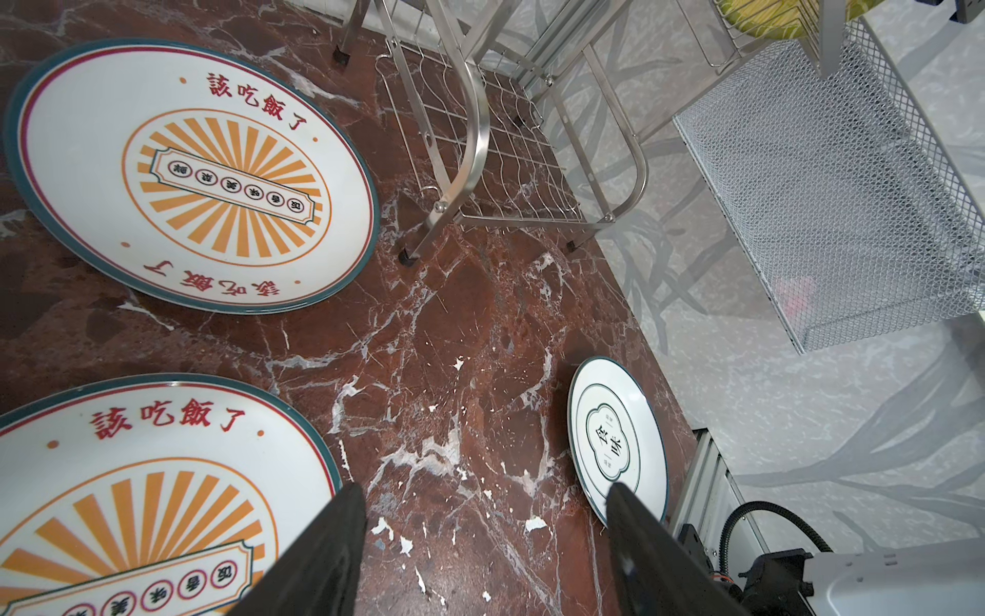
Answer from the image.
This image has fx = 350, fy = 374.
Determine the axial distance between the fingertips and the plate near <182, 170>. About 19.6 cm.
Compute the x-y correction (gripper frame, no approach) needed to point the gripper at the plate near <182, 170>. 21.2 cm to the left, 5.9 cm up.
